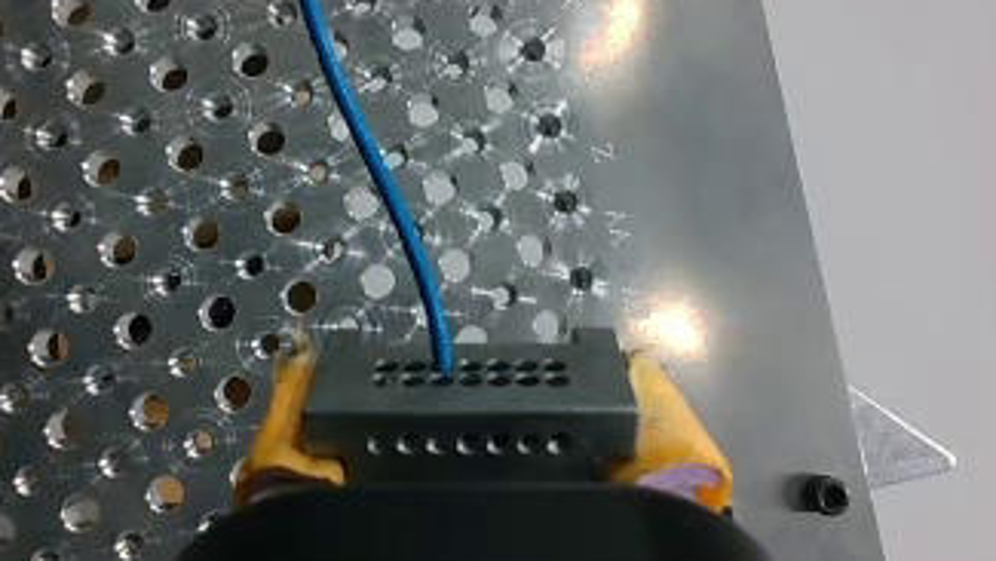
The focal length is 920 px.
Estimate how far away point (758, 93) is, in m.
0.240
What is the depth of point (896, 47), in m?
0.254
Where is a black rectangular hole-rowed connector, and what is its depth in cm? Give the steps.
Pixel: (525, 418)
Opposite edges: (304, 412), (632, 403)
Span in the image = √((632 − 304)² + (412 − 403)²) = 328 px
Physical span ≈ 3.7 cm
Depth = focal length × physical span / span in the image = 920 × 3.7 / 328 = 10.4 cm
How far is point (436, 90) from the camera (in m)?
0.233
